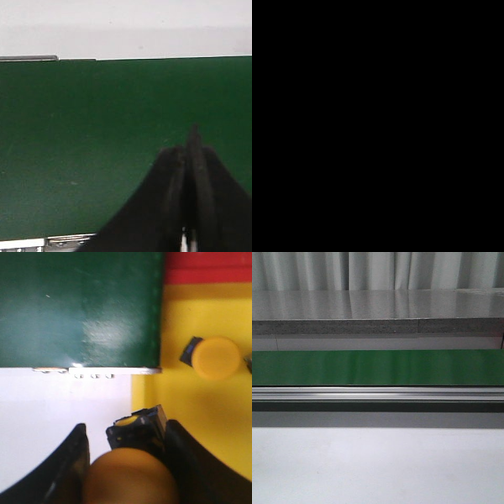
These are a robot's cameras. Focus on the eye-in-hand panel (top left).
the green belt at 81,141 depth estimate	35.5 cm
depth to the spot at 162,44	45.4 cm
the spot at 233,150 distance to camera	34.7 cm
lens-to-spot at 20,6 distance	47.3 cm
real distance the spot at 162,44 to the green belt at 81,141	16.2 cm
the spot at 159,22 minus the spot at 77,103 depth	9.8 cm
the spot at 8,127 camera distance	36.1 cm
